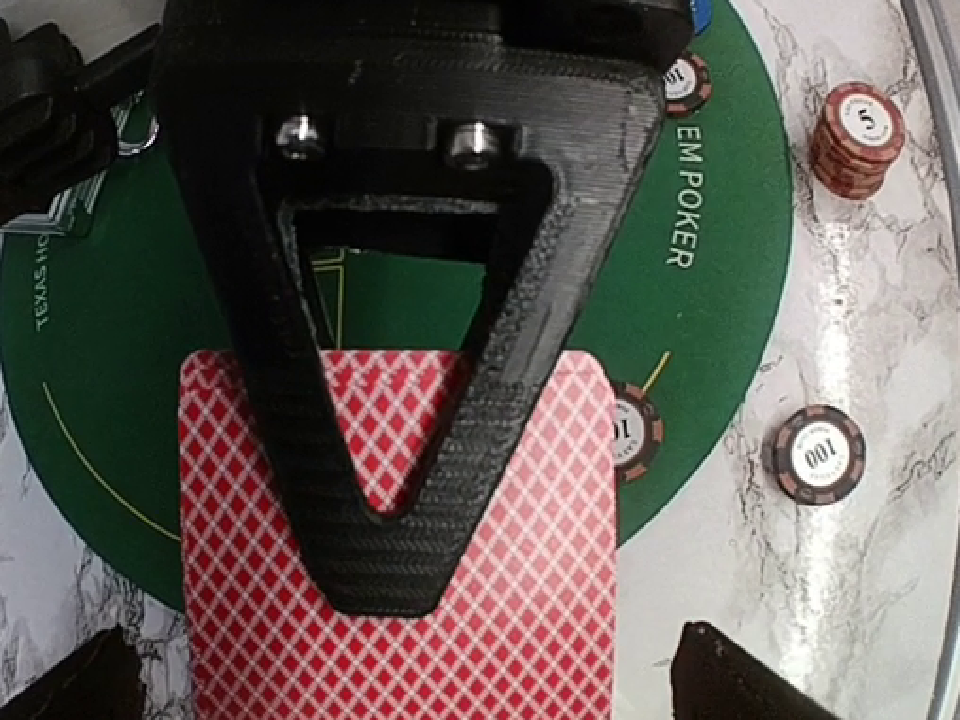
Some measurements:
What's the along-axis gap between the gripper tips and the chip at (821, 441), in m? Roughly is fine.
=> The chip at (821, 441) is 0.11 m ahead.
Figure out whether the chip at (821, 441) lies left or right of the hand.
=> Confirmed: right.
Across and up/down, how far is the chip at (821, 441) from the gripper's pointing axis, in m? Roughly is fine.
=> It's 0.17 m to the right and 0.04 m down.
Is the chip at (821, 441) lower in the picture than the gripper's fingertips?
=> No.
